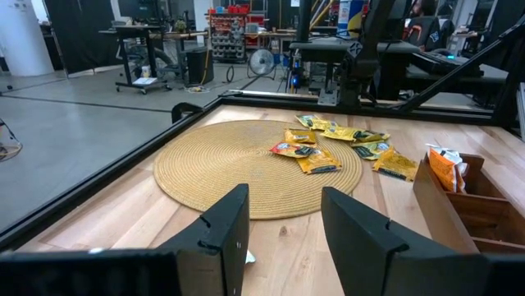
In the left-right direction, the brown tray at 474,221 is displaced from the claw by 23.7 cm to the right.
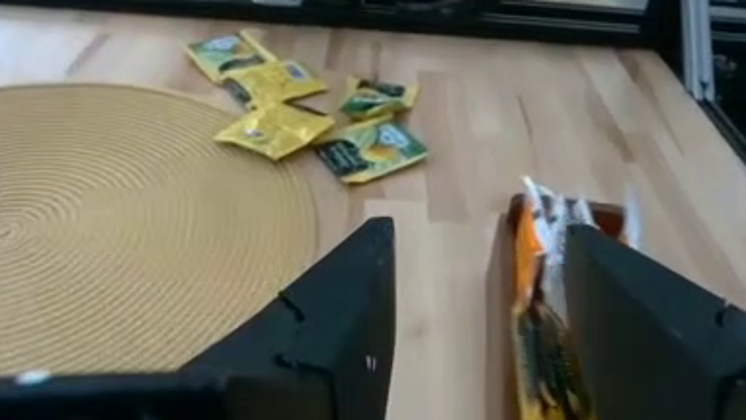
In the left-right direction, the yellow tea sachet at 372,149 is displaced from the claw by 5.7 cm to the left.
